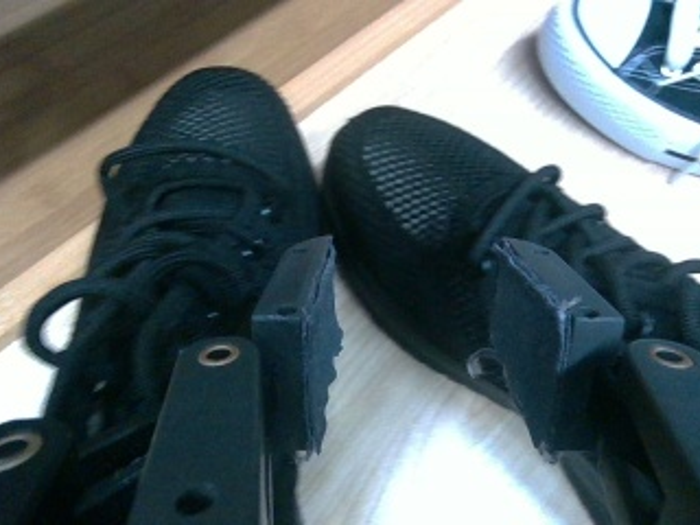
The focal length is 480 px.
Input: Which is closer to where the photo was taken from, point 438,134 or point 399,64? Return JSON.
Output: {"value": "point 438,134"}
Input: How far is point 215,125 from where the picture was taken? Give it in millimetres. No need to be exact. Return JSON.
Output: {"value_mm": 204}
Input: Where along the depth axis is point 213,296, counting from the camera? Give it in millimetres. No need to be exact. Return JSON.
Output: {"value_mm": 124}
Input: Depth comparison between point 611,337 and point 458,298: which is farther? Return JSON.
Output: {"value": "point 458,298"}
Input: What's the camera depth reading for point 475,237? Give it in millimetres. No need to be exact. Return JSON.
Output: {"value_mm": 168}
Input: In the actual world, point 215,125 is how far from point 611,337? Give it in millimetres. No need to be exact. Return JSON.
Output: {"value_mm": 178}
